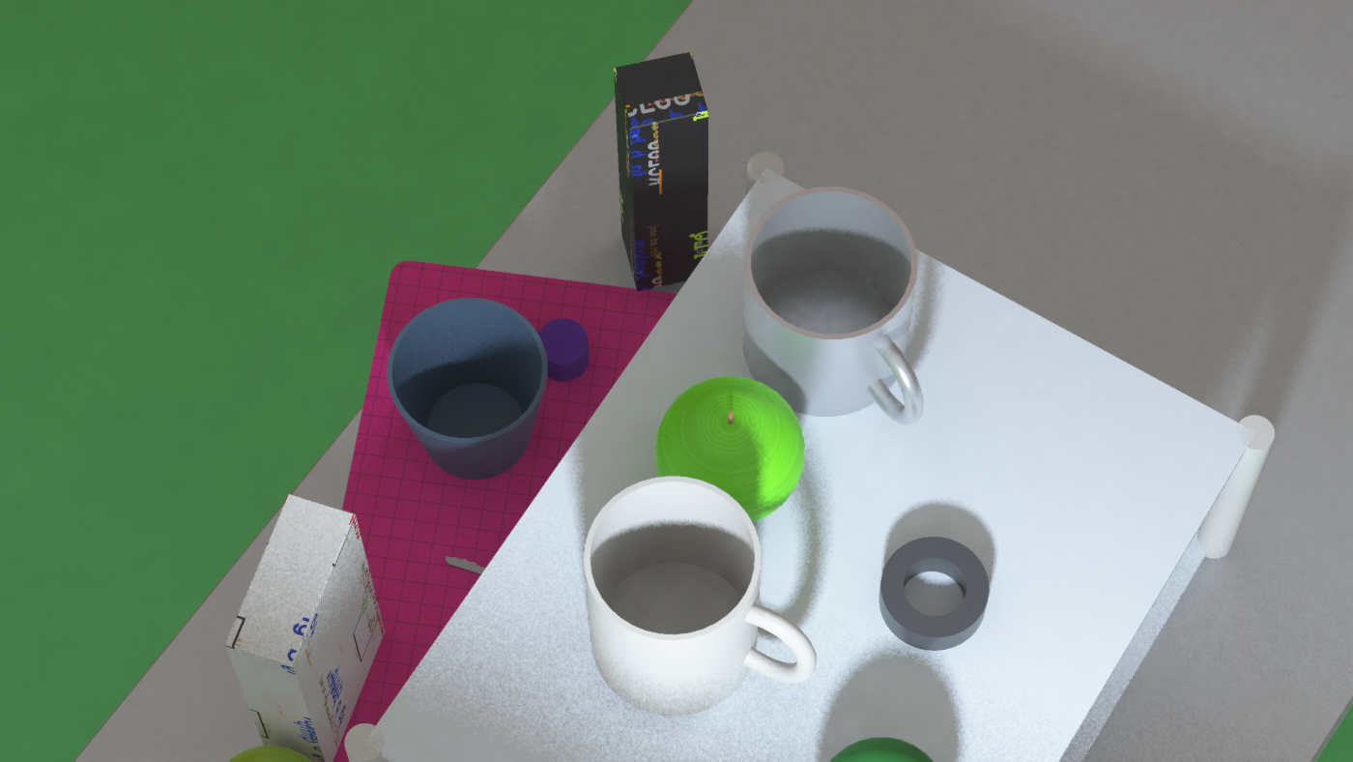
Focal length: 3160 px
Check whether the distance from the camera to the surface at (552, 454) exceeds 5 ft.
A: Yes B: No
A
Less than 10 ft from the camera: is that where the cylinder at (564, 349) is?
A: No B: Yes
B
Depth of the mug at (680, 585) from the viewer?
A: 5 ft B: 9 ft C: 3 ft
A
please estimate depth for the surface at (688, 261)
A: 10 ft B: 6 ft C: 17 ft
B
